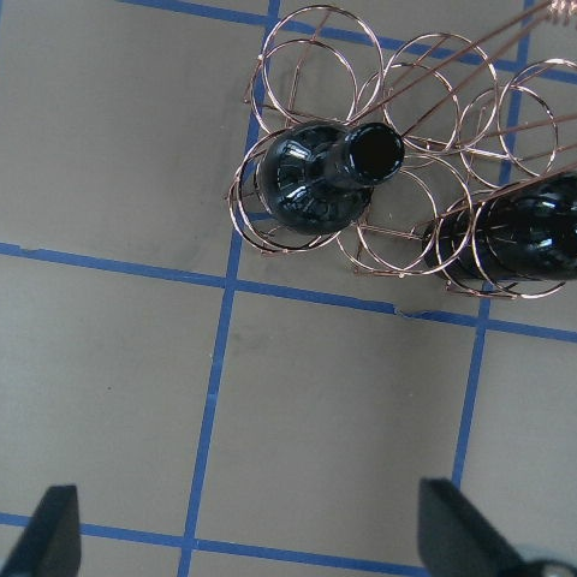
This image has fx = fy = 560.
Using the gripper's own axes, the move from the fingertips to the basket at (381, 84) is 13.8 centimeters to the right, 20.1 centimeters up and 32.8 centimeters forward.
